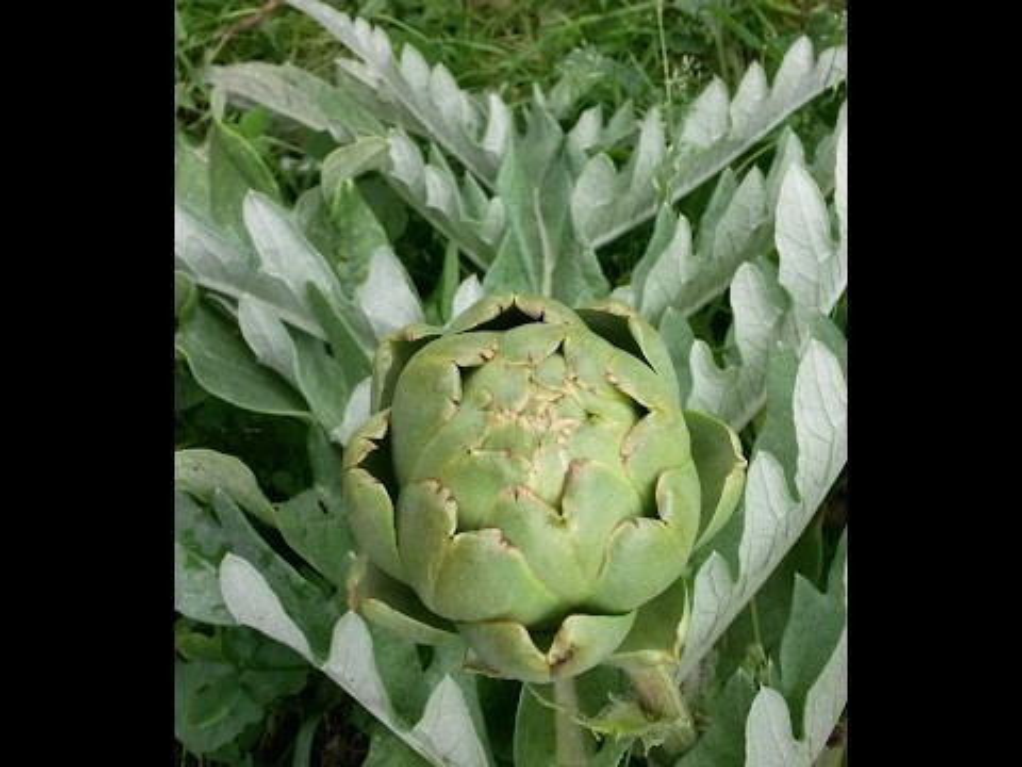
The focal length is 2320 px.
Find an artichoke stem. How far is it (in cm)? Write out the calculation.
Location: (665, 708)
Edges: (648, 667), (686, 751)
Size in pixels = sqrt((686 - 648)^2 + (751 - 667)^2) = 92 px
Actual size ≈ 2.7 cm
Depth = focal length * actual size / size in pixels = 2320 * 2.7 / 92 = 68.1 cm
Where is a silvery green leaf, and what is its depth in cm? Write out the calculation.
Location: (773, 503)
Edges: (684, 674), (837, 363)
Size in pixels = sqrt((837 - 684)^2 + (674 - 363)^2) = 347 px
Actual size ≈ 10.6 cm
Depth = focal length * actual size / size in pixels = 2320 * 10.6 / 347 = 70.9 cm
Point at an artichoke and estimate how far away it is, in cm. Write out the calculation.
Location: (535, 486)
Edges: (373, 388), (684, 580)
Size in pixels = sqrt((684 - 373)^2 + (580 - 388)^2) = 365 px
Actual size ≈ 9.9 cm
Depth = focal length * actual size / size in pixels = 2320 * 9.9 / 365 = 62.9 cm
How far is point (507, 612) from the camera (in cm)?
61.8
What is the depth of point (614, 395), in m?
0.640
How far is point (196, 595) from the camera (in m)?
0.761
